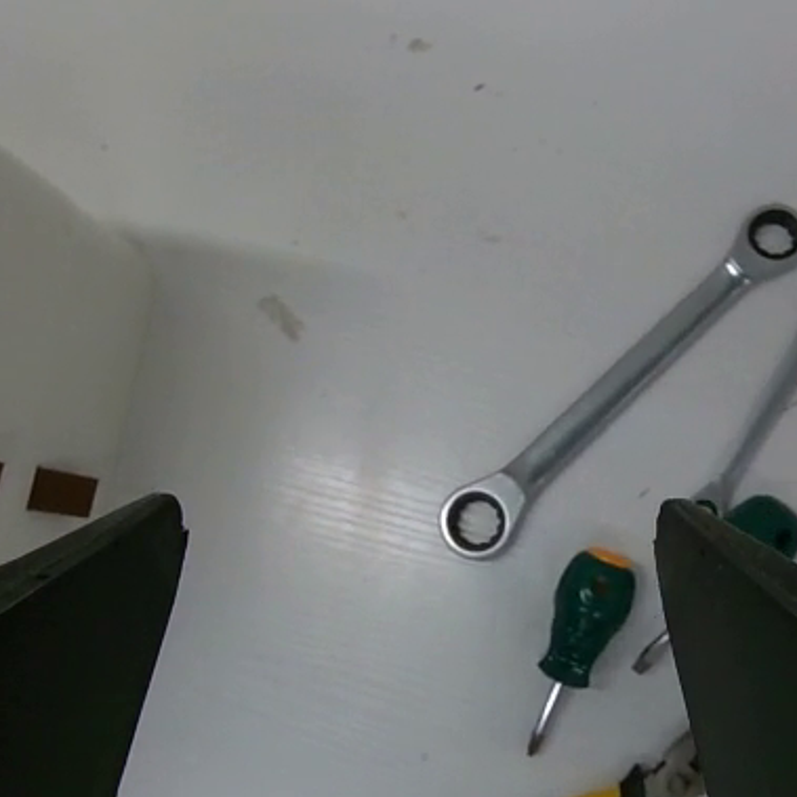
what's the forward distance to the silver ratchet wrench at <629, 379> from the fingertips along the gripper's axis -> The fingertips would come level with the silver ratchet wrench at <629, 379> after a forward move of 18.8 cm.
Current distance from fingertips to the thinner wrench at <779, 385>? -> Distance from the fingertips to the thinner wrench at <779, 385>: 29.2 cm.
Please report the left/right offset of the silver ratchet wrench at <629, 379> from the gripper. -> With respect to the gripper tips, the lateral displacement of the silver ratchet wrench at <629, 379> is 9.2 cm right.
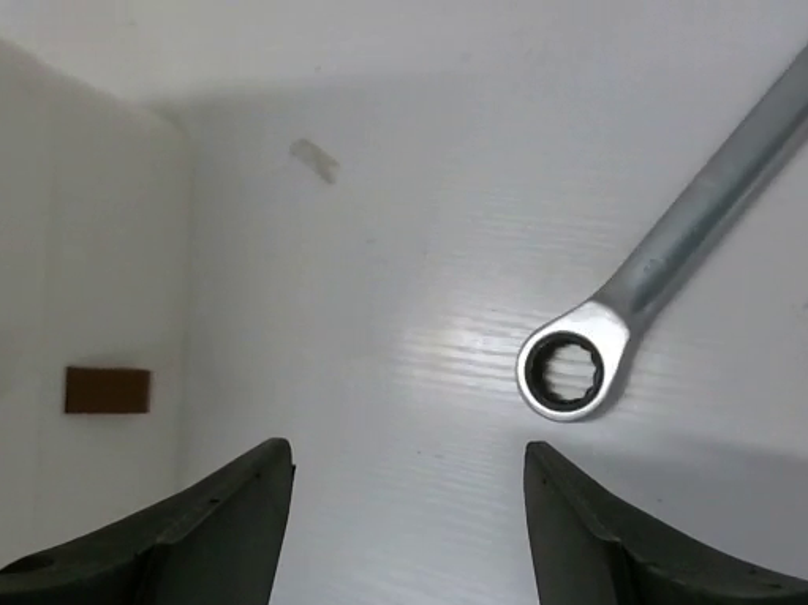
what's the forward distance to the silver ratchet wrench at <717, 187> from the fingertips along the gripper's axis -> The fingertips would come level with the silver ratchet wrench at <717, 187> after a forward move of 10.2 cm.
Please report the left/right offset of the silver ratchet wrench at <717, 187> from the gripper. -> With respect to the gripper tips, the lateral displacement of the silver ratchet wrench at <717, 187> is 10.2 cm right.
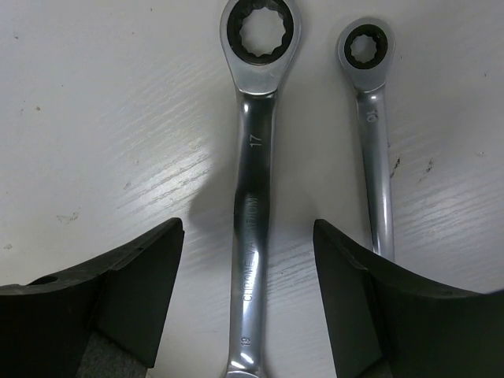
what's the forward distance to the smaller silver wrench at <376, 158> from the fingertips along the gripper's axis -> The fingertips would come level with the smaller silver wrench at <376, 158> after a forward move of 1.3 cm.
Please report the left/right offset of the large silver ratchet wrench at <253, 205> from the gripper. -> With respect to the gripper tips, the lateral displacement of the large silver ratchet wrench at <253, 205> is 0.3 cm right.
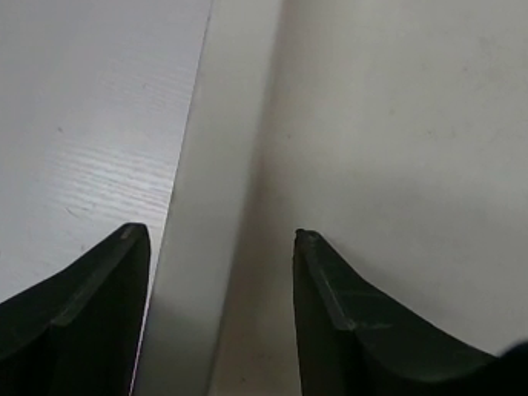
what's the forward distance to the recessed top tray at <487, 77> from the fingertips along the gripper's axis -> The fingertips would come level with the recessed top tray at <487, 77> after a forward move of 3.4 cm.
Please report the left/right offset of the recessed top tray at <487, 77> from the gripper. -> With respect to the gripper tips, the lateral displacement of the recessed top tray at <487, 77> is 6.8 cm right.
